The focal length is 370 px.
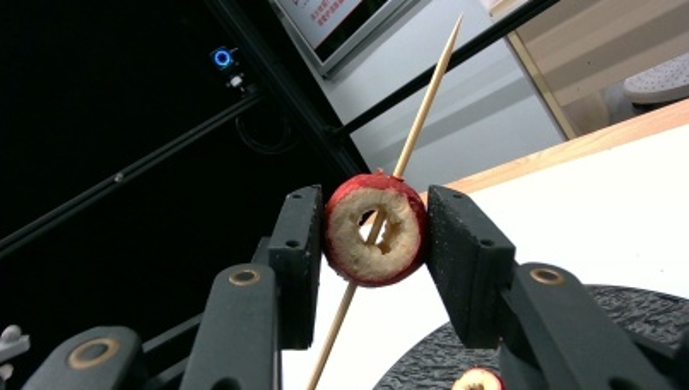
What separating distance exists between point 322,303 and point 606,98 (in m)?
1.824

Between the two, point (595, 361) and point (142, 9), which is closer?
point (595, 361)

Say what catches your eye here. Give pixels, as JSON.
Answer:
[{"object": "cored fruit", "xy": [375, 228]}]

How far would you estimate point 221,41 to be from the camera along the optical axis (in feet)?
4.504

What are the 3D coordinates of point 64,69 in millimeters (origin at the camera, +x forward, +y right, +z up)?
(1059, -803, 360)

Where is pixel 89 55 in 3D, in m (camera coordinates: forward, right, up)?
(1.108, -0.763, 0.418)

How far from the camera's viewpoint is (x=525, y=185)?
0.373 meters

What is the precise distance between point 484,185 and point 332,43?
127.1cm

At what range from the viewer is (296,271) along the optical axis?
0.243 feet

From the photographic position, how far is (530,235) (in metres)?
0.299

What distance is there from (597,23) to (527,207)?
1208mm

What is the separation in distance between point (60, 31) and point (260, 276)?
1.372 meters

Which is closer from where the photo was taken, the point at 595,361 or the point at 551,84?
the point at 595,361

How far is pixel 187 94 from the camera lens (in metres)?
1.280

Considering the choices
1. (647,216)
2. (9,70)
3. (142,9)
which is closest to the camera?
(647,216)

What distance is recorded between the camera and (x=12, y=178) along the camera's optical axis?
37.09 inches

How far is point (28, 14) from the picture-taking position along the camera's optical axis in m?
1.027

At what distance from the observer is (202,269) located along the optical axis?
3.924ft
